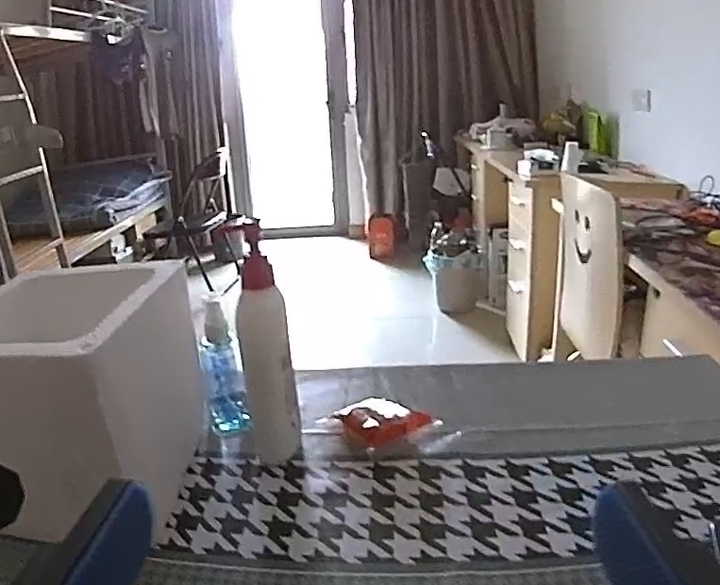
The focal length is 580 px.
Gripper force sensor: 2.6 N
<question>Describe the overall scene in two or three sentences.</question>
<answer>This is a lived-in room with a bunk bed on the left, cluttered wooden desks on the right, and a bright glass door between brown curtains at the back. In the foreground, a white box, two bottles and a small red packet sit on a surface with a black-and-white houndstooth pattern.</answer>
<question>Let me know the depth of pixel x=58, y=326. In centimeters, please. No need to be exact. Use a full sentence.</question>
<answer>The z-distance from the camera to pixel x=58, y=326 is 46 centimeters.</answer>
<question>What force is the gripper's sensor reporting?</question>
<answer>The gripper's force sensor reports 2.6 N.</answer>
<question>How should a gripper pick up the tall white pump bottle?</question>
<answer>Grip its body gently, keeping it upright.</answer>
<question>Tell me: pixel x=175, y=529 or pixel x=545, y=27, which is nearer the camera? Use a full sentence.</question>
<answer>Of pixel x=545, y=27 and pixel x=175, y=529, the one nearer the lens is pixel x=175, y=529.</answer>
<question>Find the depth of pixel x=611, y=305. In centimeters, please. No need to be exact. Use a full sentence.</question>
<answer>In this image, the depth of pixel x=611, y=305 is roughly 107 centimeters.</answer>
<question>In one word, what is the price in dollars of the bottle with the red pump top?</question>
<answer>Unknown</answer>
<question>Do you think the box at x=69, y=378 or pixel x=478, y=421 is closer to the camera? Use a full sentence.</question>
<answer>Comparing how far the box at x=69, y=378 and pixel x=478, y=421 are from the camera, the nearer is the box at x=69, y=378.</answer>
